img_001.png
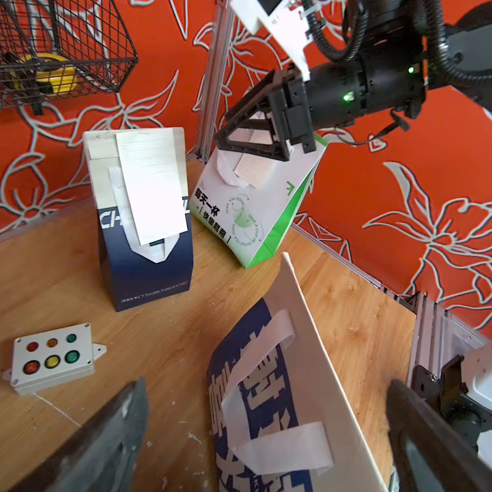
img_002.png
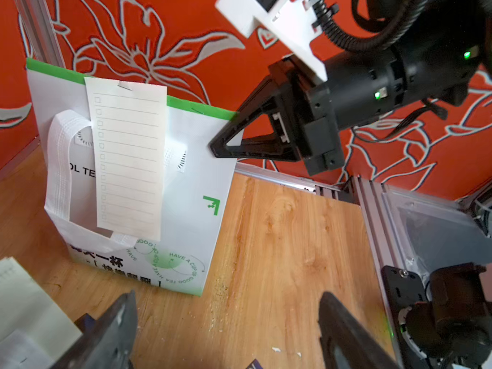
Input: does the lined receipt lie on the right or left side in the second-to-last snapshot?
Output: left
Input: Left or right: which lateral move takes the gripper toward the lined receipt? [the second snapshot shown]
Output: left
